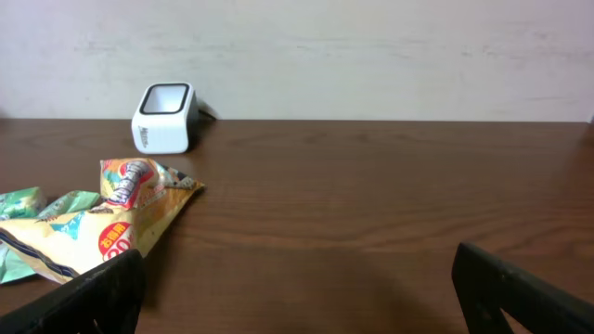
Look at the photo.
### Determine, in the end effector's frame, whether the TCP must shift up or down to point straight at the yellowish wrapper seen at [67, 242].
Down

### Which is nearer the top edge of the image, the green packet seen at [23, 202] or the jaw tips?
The green packet seen at [23, 202]

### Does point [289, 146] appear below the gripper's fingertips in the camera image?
No

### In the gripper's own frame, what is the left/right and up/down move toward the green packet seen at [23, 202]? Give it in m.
0.304 m left, then 0.105 m down

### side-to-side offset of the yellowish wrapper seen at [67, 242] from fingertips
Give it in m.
0.173 m left

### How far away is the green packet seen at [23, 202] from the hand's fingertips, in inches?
15.2 in

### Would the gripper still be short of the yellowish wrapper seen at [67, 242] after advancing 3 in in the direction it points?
Yes

